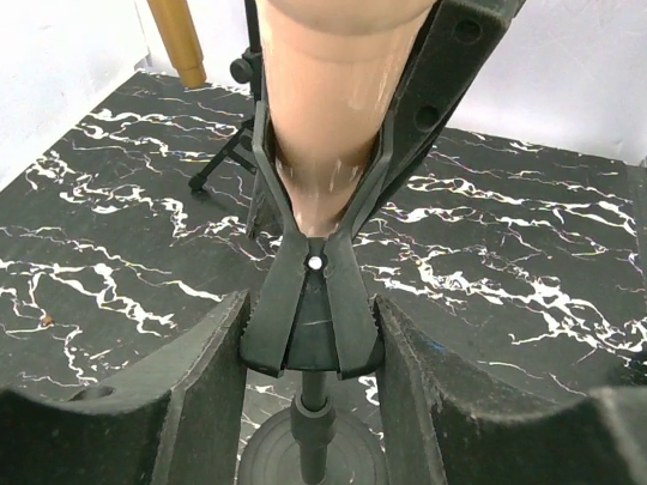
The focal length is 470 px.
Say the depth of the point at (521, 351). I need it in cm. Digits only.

41.3

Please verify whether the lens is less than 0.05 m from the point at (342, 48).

no

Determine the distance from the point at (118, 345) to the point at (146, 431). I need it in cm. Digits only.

39.1

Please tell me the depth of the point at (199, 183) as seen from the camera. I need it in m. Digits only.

0.538

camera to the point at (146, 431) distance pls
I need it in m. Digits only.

0.060

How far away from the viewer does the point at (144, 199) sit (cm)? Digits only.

53.5

